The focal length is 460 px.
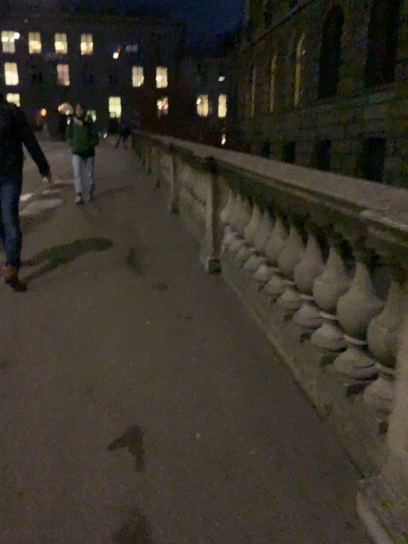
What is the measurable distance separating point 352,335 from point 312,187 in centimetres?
66

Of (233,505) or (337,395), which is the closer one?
(233,505)

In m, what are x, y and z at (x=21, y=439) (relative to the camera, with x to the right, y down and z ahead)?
(-0.82, 0.79, 2.06)

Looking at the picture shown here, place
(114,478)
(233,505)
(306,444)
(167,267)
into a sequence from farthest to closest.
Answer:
(167,267) → (306,444) → (114,478) → (233,505)

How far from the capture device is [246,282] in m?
3.40

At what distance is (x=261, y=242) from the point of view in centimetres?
312

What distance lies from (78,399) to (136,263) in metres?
2.39

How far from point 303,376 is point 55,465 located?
1.23m

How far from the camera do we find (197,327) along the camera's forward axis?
123 inches

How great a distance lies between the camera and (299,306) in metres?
2.56

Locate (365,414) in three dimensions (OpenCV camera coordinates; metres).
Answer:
(0.63, 0.58, 1.77)

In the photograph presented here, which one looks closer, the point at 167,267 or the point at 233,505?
the point at 233,505

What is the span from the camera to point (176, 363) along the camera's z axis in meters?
2.67

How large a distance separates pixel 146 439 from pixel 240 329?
47.2 inches

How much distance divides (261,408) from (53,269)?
9.85 feet

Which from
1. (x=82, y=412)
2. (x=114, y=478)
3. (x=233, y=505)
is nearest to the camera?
(x=233, y=505)

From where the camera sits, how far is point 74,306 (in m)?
3.57

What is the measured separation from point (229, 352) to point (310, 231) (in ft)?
2.91

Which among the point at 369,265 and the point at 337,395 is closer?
the point at 369,265

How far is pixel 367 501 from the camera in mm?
1539

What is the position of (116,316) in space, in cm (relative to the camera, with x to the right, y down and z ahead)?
(-63, 37, 334)

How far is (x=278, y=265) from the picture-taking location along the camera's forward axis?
111 inches

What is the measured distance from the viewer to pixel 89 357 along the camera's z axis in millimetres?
2779
